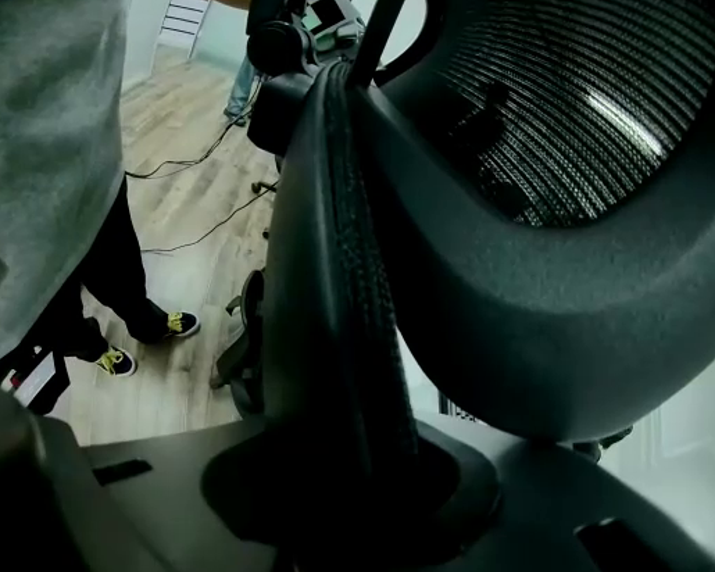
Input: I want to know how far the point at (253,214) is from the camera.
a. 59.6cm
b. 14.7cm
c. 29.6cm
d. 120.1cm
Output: d
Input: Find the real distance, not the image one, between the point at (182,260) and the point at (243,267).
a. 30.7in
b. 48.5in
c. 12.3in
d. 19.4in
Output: c
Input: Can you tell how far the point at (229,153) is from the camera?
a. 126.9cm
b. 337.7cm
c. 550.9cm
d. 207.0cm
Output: a
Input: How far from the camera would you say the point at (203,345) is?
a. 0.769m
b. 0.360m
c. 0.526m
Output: a
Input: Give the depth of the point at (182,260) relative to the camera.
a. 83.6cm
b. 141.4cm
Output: a
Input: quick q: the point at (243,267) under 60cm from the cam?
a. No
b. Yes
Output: a
